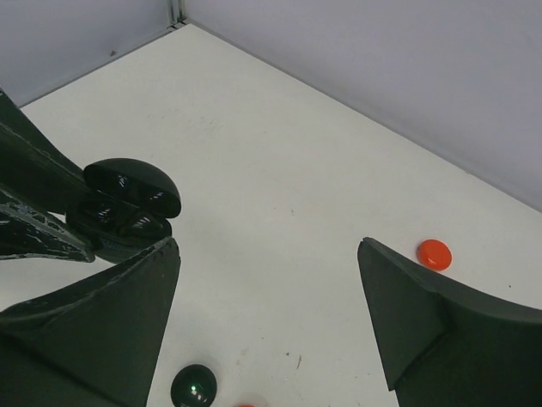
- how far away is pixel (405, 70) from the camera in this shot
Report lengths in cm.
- Somewhere near 59.6 cm.
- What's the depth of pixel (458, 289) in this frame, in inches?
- Roughly 3.5 in.
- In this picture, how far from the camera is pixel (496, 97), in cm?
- It's roughly 53.8 cm from the lens.
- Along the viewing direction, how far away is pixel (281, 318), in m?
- Around 0.428 m.
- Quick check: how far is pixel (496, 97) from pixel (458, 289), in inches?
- Around 23.0 in.
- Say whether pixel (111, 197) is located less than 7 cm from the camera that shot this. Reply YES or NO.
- NO.
